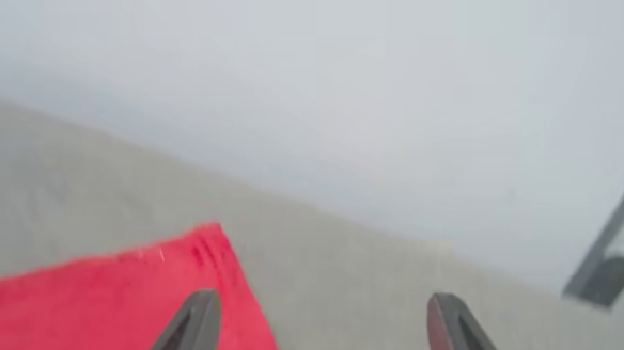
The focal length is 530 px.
Query: What is the depth value of point (419, 288)? I need it in inches. Roughly is fine.
Result: 12 inches
Query: What depth would a depth sensor at the camera report for point (396, 21)? I need it in inches. Roughly is fine.
Result: 20 inches
Query: Which of point (44, 248) and point (420, 38) is the camera farther from?
Result: point (420, 38)
Query: Compute the norm of the vector from point (383, 344) to point (92, 187). I need it in inches. Roughly is fine.
Result: 8 inches
Query: point (383, 344) or point (92, 187) nearer to camera
Result: point (383, 344)
